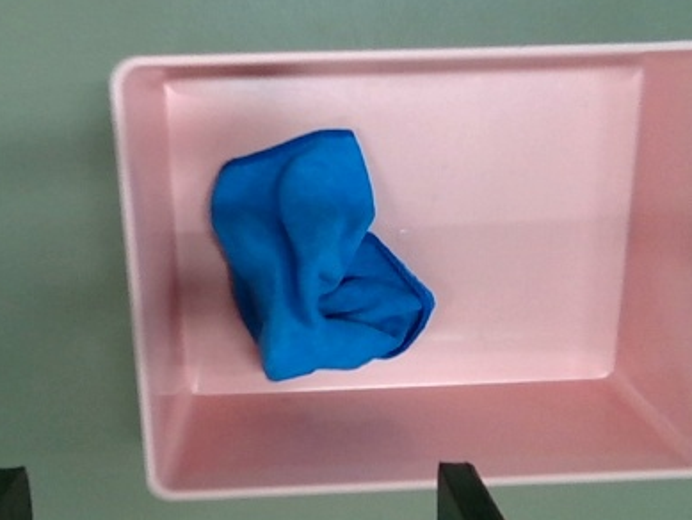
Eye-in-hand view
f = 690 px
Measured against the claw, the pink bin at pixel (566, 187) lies right.
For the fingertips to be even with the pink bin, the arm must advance 28.1 centimetres.
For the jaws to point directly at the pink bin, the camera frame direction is up.
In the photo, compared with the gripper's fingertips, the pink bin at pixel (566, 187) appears higher.
